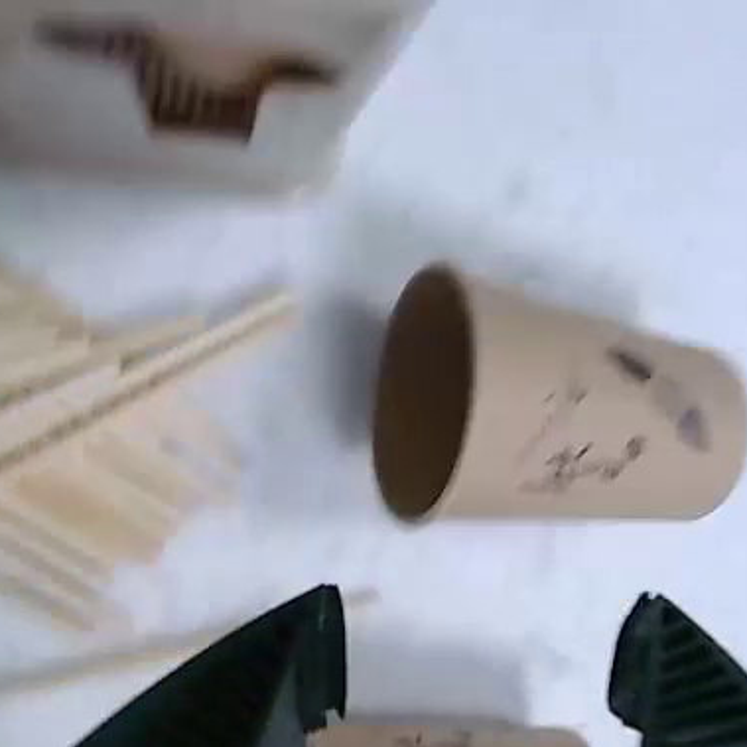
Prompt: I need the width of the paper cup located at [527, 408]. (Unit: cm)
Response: 5.2 centimetres

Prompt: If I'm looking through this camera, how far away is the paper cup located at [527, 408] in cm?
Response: 20.5 centimetres

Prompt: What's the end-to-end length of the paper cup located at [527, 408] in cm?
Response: 9.9 centimetres

